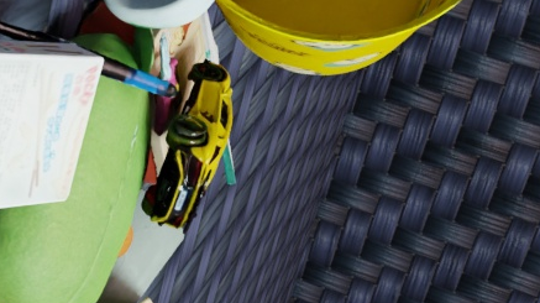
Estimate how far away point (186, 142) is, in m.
0.75
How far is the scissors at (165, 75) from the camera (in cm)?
73.1
